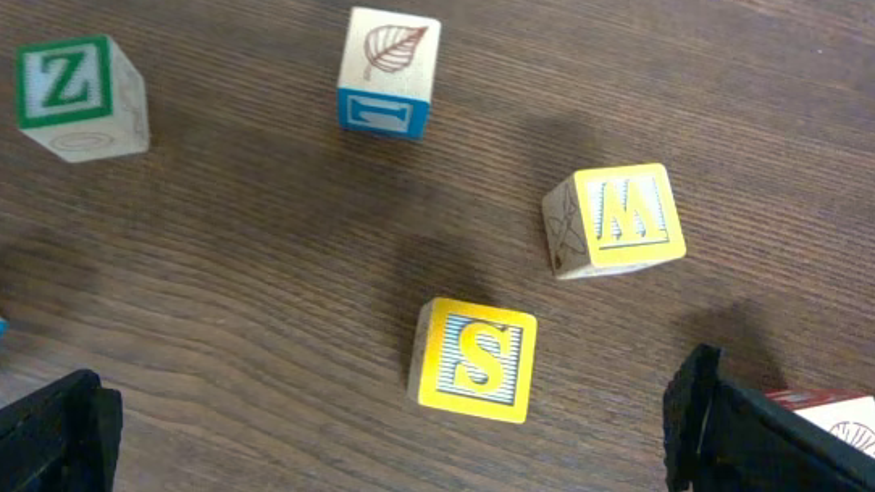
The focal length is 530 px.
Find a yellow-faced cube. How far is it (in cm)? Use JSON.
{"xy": [470, 378], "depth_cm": 14.7}
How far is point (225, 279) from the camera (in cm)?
18.3
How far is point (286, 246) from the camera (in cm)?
18.7
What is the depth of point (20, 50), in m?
0.169
